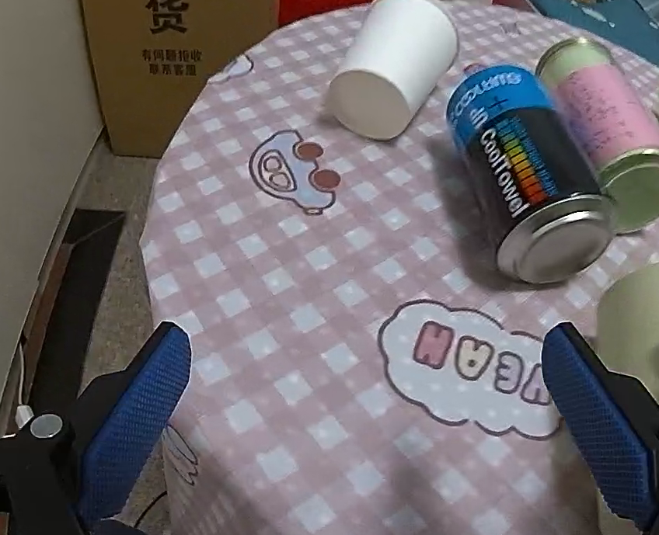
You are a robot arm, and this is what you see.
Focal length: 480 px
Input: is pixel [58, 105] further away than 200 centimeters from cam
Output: Nope
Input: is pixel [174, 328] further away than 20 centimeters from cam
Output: Nope
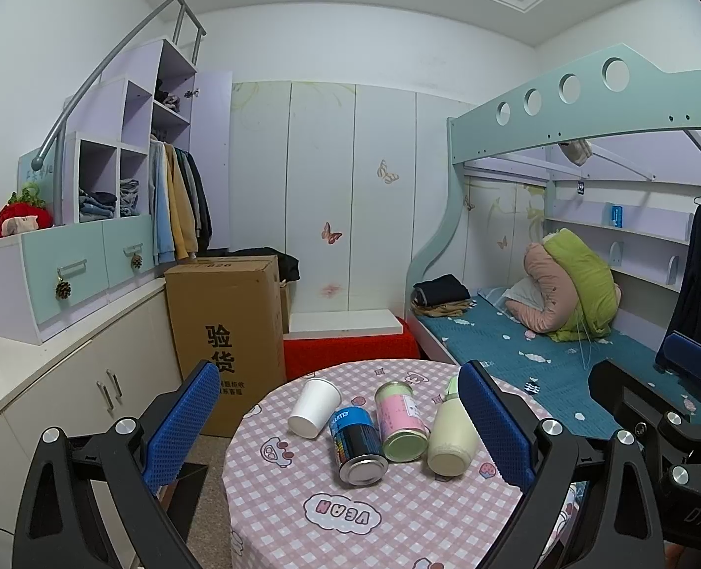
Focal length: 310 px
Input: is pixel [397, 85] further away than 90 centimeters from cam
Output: Yep
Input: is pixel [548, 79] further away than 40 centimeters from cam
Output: Yep
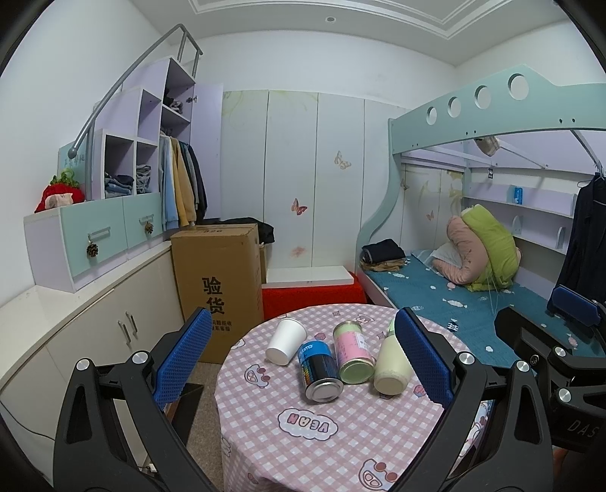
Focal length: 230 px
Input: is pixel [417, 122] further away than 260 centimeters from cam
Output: Nope
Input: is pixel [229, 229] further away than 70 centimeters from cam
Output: Yep
